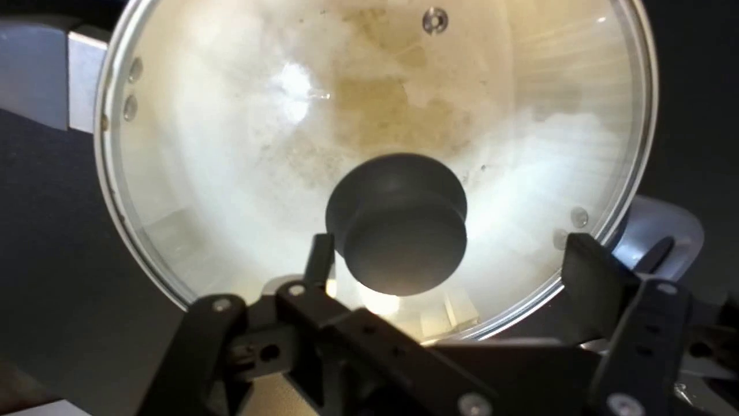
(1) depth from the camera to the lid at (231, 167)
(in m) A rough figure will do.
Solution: I'd say 0.27 m.
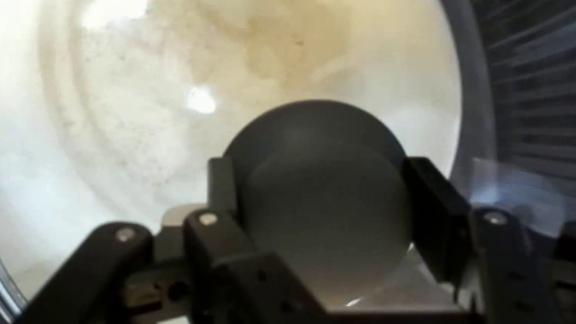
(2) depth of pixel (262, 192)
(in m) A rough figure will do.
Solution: I'd say 0.16 m.
